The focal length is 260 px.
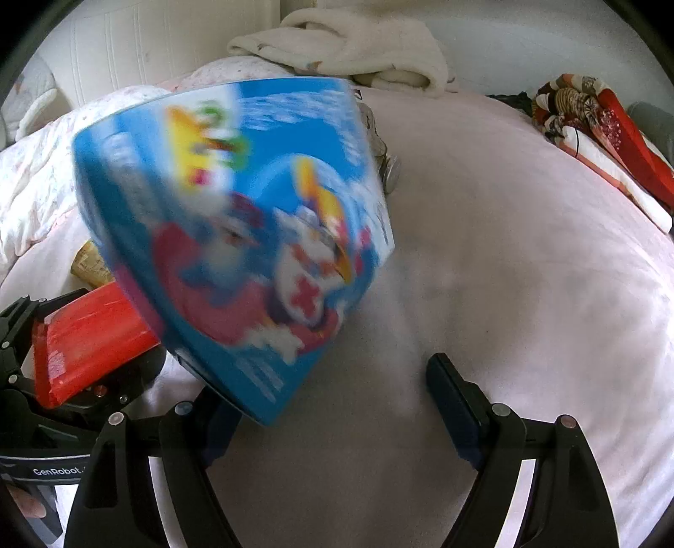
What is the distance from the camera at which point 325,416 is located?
96 mm

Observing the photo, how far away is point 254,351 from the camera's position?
6.9 cm

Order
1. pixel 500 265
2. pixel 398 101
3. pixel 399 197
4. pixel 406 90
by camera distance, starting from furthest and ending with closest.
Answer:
pixel 406 90 > pixel 398 101 > pixel 399 197 > pixel 500 265

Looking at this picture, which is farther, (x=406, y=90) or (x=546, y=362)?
(x=406, y=90)

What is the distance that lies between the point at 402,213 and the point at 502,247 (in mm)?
75

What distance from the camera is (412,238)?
0.156m

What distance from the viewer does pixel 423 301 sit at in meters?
0.129

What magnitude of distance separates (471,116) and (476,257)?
439 millimetres

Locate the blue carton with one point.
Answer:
(236,235)

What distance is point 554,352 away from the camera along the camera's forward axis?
0.353 feet

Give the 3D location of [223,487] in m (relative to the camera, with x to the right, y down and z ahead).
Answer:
(-0.049, 0.082, 0.074)

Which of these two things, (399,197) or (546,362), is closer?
(546,362)

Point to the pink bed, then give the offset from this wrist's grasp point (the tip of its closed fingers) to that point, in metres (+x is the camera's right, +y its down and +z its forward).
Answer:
(527, 294), offset (0.113, -0.032, 0.002)

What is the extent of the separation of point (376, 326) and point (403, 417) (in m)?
0.045

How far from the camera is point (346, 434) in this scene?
0.091 m

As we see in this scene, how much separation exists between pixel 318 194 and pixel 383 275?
0.067m

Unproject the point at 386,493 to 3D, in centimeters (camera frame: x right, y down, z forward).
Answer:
(1.7, 7.9, 7.6)

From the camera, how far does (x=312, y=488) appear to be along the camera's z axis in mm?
77

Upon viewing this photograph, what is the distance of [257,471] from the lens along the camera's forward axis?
8.0 centimetres
